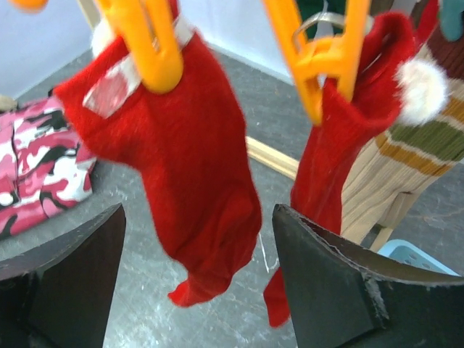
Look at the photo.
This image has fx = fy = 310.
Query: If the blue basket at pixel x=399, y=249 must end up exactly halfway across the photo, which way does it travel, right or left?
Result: Left
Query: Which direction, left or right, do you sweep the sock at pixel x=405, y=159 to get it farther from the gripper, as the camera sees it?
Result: Right
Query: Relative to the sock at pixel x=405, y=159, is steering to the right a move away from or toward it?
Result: Toward
